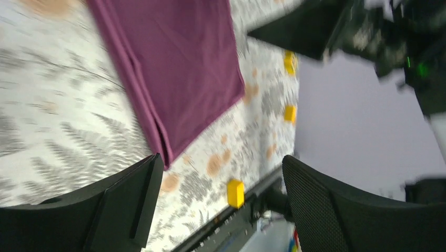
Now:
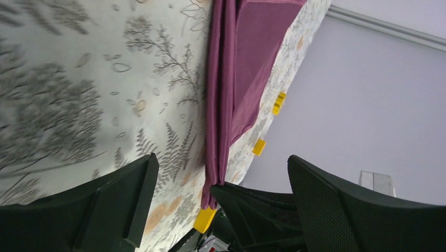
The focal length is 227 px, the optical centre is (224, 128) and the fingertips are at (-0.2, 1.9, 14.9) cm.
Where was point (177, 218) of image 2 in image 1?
[188, 194]
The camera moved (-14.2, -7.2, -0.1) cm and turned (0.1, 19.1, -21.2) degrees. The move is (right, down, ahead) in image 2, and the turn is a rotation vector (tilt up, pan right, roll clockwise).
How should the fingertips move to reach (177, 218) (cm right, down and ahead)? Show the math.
Same point in image 1: (188, 194)
Lens distortion: small
Without the rotation = (188, 194) rotated by (-0.1, -19.1, 21.2) degrees = (78, 168)
Disparity in x = 78 - 177 = -99 px
Pixels from centre = 78 - 224 = -146 px
Depth = (focal length · move right - pixels from centre · move ahead) / disparity = (227 · (-14.2) - (-146) · (-0.1)) / (-99) = (-3223.4 - 14.6) / (-99) = -3238 / (-99) = 32.7 cm
Right of the camera ≈ -6.7 cm
Down from the camera ≈ 13.1 cm
Offset = (right, down, depth) - fingertips = (-6.7, 13.1, 32.7) - (-0.2, 1.9, 14.9) = (-6.5, 11.2, 17.8) cm
Between the fingers? no
